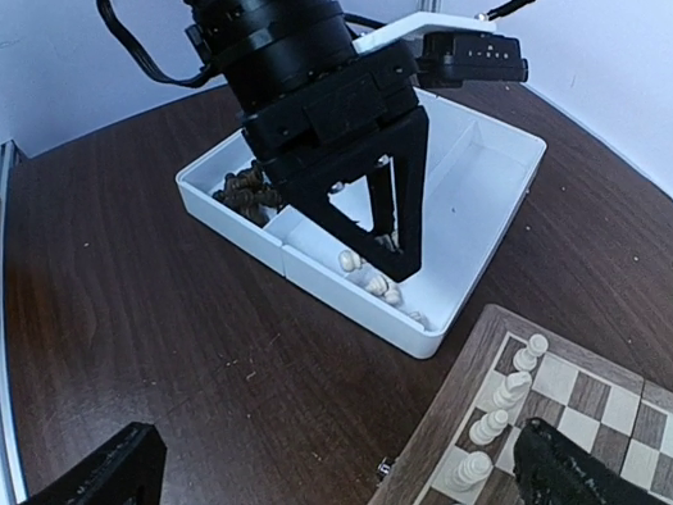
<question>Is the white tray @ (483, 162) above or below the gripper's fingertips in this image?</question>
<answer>In the image, the white tray @ (483, 162) is above the gripper's fingertips.</answer>
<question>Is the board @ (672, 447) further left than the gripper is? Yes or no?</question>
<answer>No</answer>
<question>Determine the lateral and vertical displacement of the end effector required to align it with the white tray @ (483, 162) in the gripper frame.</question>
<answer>It's 16.5 cm right and 3.6 cm down.</answer>
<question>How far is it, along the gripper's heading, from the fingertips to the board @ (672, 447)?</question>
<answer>Looks like 6.9 cm.</answer>
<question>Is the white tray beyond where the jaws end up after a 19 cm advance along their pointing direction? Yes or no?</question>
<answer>Yes</answer>
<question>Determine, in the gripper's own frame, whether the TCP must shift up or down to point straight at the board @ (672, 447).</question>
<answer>Go down.</answer>
